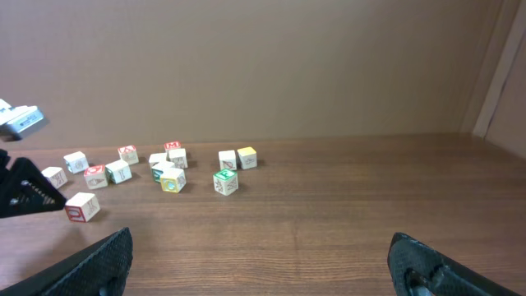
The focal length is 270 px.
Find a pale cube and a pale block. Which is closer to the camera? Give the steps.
Pale cube: at (95, 178), depth ≈ 46.2 cm
Pale block: at (76, 159), depth ≈ 51.2 cm
Depths: 46.2 < 51.2
Closer to the camera: pale cube
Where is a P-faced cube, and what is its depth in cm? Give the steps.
Location: (83, 206)
Edges: (75, 194), (88, 220)
Size in pixels = sqrt((88 - 75)^2 + (220 - 194)^2) = 29 px
Actual size ≈ 4.3 cm
Depth = focal length * actual size / size in pixels = 270 * 4.3 / 29 = 40.0 cm
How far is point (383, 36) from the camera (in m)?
0.551
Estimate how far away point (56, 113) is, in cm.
59.7
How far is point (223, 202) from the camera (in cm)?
42.4
